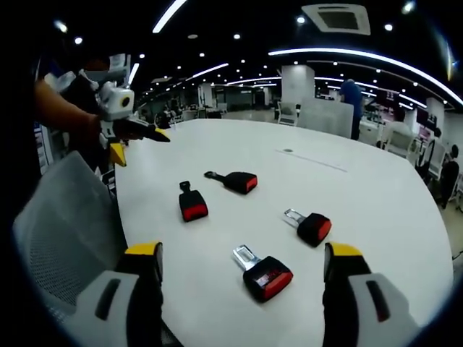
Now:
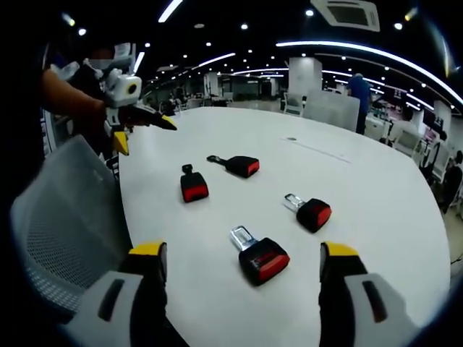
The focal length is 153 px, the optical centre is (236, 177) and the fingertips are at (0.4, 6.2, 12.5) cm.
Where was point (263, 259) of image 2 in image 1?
[267, 278]
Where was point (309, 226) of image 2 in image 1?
[310, 241]
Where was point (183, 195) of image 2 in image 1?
[182, 214]
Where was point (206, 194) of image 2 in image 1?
[206, 213]
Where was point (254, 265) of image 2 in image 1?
[259, 284]
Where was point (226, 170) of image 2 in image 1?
[224, 187]
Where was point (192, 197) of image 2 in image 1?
[191, 216]
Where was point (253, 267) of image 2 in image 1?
[258, 286]
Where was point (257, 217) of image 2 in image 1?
[258, 234]
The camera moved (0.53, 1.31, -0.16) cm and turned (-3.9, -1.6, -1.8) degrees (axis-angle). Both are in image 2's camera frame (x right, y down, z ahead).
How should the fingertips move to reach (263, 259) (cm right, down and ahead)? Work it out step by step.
Match in image 1: (267, 278)
Lens distortion: too large to triangulate
Depth ≈ 14.9 cm
Right of the camera ≈ 3.0 cm
Down from the camera ≈ 9.0 cm
Offset = (right, down, depth) - fingertips = (3.0, 9.0, 14.9) - (0.4, 6.2, 12.5) = (2.6, 2.8, 2.4) cm
Is that point where the fingertips would close? no
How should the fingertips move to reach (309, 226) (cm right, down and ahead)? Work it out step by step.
Match in image 1: (310, 241)
Lens distortion: too large to triangulate
Depth ≈ 20.5 cm
Right of the camera ≈ 11.1 cm
Down from the camera ≈ 7.4 cm
Offset = (right, down, depth) - fingertips = (11.1, 7.4, 20.5) - (0.4, 6.2, 12.5) = (10.7, 1.2, 8.0) cm
Is that point where the fingertips would close? no
